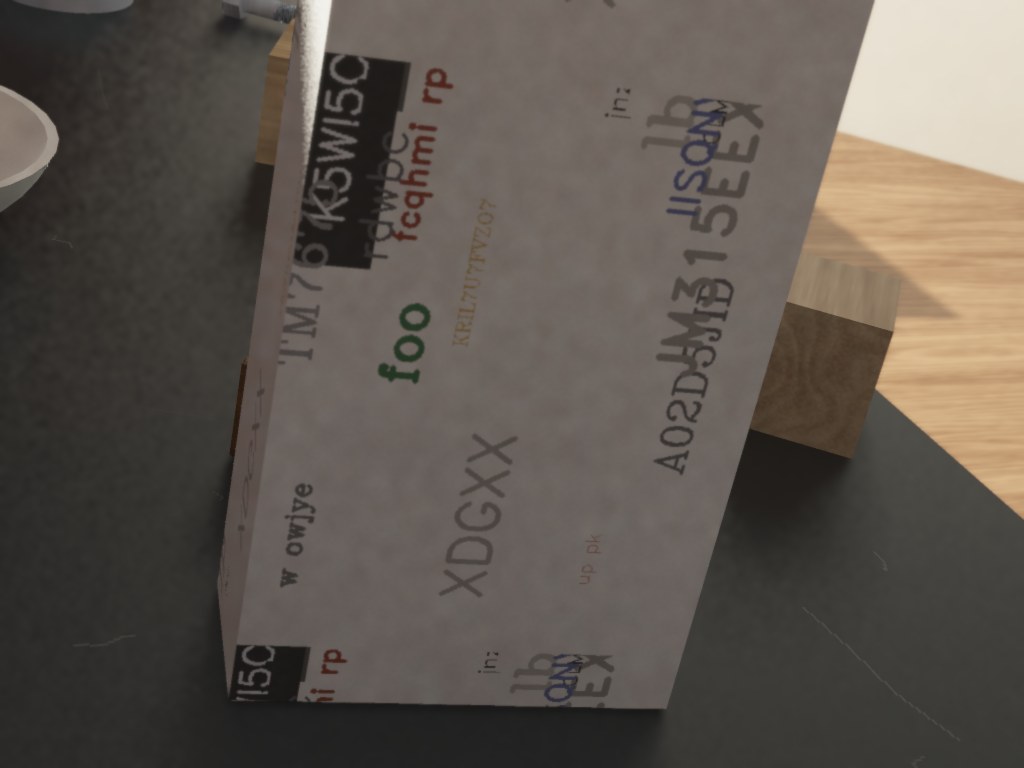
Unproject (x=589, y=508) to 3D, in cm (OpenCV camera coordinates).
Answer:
(1.4, 2.3, 31.9)

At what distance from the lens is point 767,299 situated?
0.304m

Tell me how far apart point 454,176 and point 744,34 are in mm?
52

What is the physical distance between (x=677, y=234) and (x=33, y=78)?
36.2 cm

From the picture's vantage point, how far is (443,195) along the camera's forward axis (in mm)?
282

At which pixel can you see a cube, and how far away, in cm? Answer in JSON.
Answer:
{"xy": [827, 354], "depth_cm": 44.9}

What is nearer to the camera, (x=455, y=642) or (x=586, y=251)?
(x=586, y=251)

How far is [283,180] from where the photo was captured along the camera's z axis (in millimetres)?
300

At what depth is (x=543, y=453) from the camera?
31.1 centimetres

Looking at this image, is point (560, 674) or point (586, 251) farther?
point (560, 674)

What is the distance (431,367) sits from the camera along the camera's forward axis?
0.975ft

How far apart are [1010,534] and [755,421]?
0.234ft

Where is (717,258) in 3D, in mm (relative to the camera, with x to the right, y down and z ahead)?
(35, -22, 298)

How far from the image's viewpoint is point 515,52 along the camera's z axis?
0.893 ft

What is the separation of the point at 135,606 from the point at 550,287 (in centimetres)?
11.3

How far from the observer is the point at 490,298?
293 mm

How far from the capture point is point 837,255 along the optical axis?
2488 mm

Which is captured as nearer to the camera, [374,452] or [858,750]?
[374,452]
